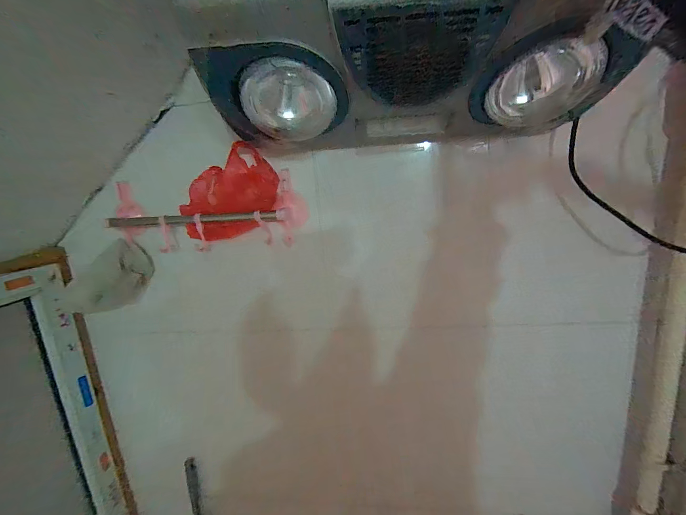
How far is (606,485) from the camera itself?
1.985ft

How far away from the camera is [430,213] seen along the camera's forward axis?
0.565 metres

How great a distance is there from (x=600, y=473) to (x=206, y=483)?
0.891 metres

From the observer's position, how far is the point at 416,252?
0.585m

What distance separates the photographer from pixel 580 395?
627 mm

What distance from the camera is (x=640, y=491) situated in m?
0.561

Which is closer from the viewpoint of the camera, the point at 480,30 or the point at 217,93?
the point at 480,30

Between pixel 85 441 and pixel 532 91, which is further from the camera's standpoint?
pixel 85 441

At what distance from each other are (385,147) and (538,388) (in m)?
0.632

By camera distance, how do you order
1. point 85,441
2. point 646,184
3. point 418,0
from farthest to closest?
point 85,441
point 646,184
point 418,0

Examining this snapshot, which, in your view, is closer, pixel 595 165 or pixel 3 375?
pixel 595 165

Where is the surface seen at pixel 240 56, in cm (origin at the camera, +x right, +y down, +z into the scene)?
(-11.5, -22.5, 33.3)

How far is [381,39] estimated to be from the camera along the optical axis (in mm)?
304

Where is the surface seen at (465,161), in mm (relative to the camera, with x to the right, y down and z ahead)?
(212, -166, 517)

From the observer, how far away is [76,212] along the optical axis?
2.098ft

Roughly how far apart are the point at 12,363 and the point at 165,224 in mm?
452

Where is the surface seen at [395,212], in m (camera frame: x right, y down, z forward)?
(0.101, -0.085, 0.571)

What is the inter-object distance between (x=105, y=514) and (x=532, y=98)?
1.191m

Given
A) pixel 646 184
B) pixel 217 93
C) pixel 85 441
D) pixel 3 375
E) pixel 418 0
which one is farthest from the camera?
pixel 85 441

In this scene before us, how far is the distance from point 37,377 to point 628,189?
1262 millimetres

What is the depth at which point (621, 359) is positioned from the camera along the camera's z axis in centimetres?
57.1

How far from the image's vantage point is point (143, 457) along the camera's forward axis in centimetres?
79.6

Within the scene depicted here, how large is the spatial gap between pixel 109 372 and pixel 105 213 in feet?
1.229
